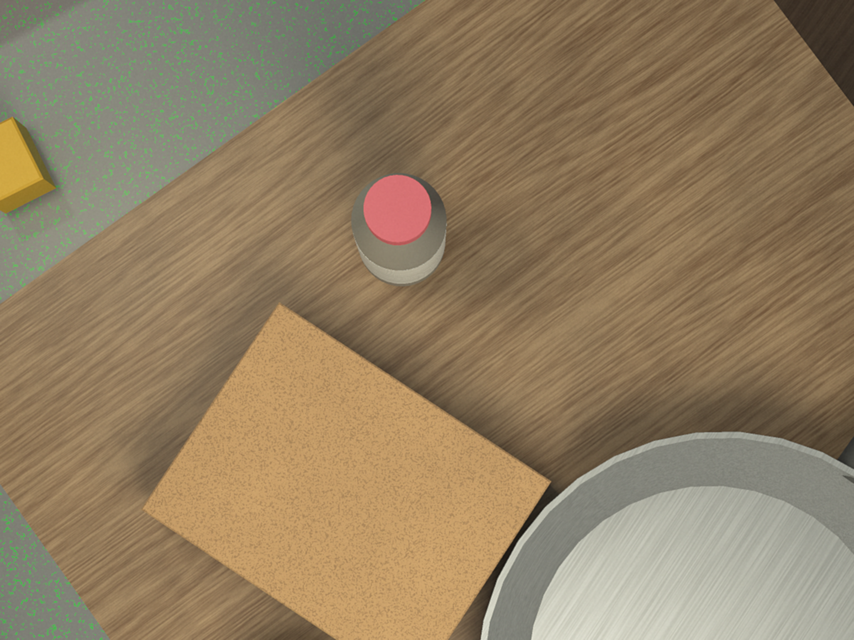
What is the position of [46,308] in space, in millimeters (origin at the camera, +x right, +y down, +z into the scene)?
(-196, -6, 961)

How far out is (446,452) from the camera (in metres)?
0.912

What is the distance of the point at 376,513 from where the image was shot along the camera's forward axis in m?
0.909

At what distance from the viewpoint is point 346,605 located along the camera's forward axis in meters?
0.906

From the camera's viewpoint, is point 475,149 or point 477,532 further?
point 475,149

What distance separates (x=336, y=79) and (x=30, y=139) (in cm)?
16.0

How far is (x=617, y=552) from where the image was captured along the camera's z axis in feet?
3.107

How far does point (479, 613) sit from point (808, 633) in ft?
0.545

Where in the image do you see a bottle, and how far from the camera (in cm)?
(400, 228), 82.8 cm

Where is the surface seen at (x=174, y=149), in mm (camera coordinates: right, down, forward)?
(-131, -88, 967)

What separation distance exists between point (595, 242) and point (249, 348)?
0.188 meters

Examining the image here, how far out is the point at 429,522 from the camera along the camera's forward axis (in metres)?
0.909

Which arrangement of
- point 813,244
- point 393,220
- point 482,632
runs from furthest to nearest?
1. point 813,244
2. point 482,632
3. point 393,220

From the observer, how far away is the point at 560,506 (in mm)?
911

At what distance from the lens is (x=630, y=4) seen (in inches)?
38.28

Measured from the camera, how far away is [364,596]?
90.6cm

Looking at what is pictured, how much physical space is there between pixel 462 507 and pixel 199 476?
5.09 inches

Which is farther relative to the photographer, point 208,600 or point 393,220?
point 208,600
